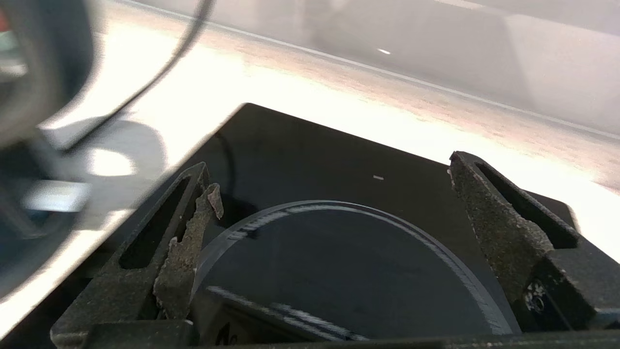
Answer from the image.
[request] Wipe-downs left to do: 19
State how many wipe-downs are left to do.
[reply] There are 19 wipe-downs left to do.
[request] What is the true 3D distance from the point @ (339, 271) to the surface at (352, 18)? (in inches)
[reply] 10.2 inches
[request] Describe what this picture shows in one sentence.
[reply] A black gripper with two worn fingers is held over a glossy black panel with a circular marking, on a pale counter with a blurry dark object to the left.
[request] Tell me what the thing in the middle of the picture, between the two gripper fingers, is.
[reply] It is a flat, glossy black panel with a grey circular ring marked on it, which looks like a cooktop.
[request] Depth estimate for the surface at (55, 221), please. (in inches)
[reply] 7.0 inches
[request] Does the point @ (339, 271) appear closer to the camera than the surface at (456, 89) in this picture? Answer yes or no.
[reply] yes
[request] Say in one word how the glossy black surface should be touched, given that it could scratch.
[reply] Gently
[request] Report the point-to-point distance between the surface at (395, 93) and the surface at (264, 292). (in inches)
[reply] 9.8 inches
